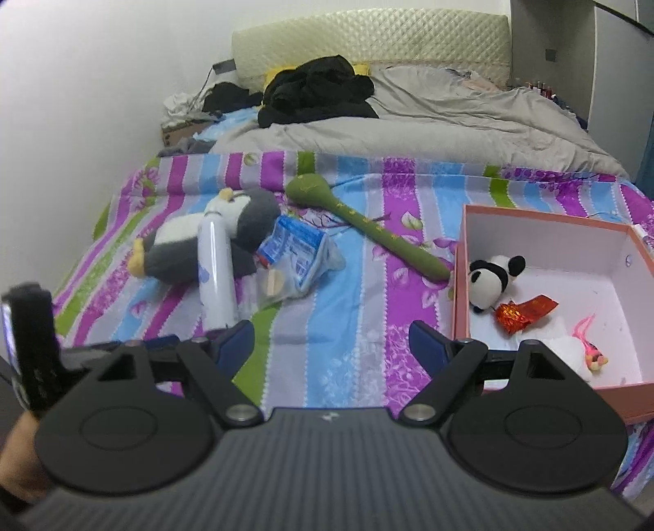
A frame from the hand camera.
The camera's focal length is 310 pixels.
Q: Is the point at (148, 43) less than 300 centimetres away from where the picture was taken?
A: yes
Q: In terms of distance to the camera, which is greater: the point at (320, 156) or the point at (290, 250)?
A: the point at (320, 156)
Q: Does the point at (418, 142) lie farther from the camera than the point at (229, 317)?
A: yes
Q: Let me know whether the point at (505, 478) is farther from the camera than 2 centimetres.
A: yes
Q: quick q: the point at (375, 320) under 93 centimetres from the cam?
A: yes
